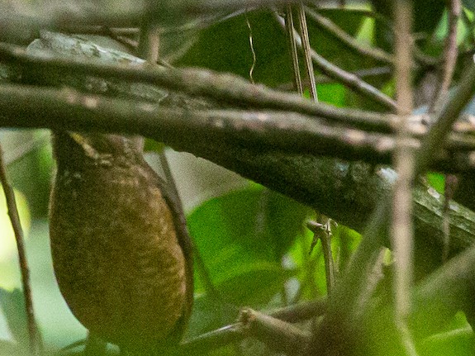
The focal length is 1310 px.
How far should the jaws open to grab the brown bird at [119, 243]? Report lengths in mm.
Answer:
82 millimeters
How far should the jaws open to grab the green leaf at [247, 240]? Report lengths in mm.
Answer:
70 millimeters
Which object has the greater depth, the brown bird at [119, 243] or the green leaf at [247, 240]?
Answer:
the green leaf
